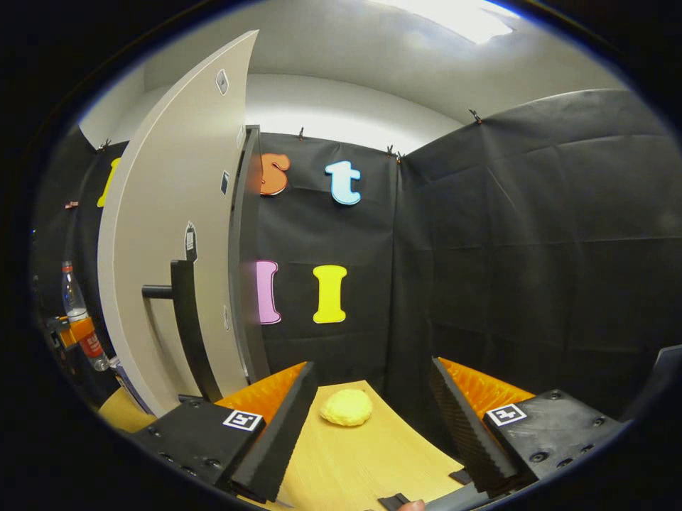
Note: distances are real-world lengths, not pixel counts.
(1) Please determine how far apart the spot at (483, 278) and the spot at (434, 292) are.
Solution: 16.8 centimetres
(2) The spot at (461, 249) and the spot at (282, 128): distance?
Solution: 80.6 centimetres
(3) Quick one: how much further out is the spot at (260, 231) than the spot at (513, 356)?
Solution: 32.1 centimetres
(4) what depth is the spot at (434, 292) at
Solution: 60.4 centimetres
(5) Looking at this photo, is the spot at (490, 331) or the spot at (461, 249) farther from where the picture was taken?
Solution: The spot at (461, 249)
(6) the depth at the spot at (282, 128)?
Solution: 74.4 centimetres
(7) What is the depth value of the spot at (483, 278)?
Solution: 46.3 centimetres
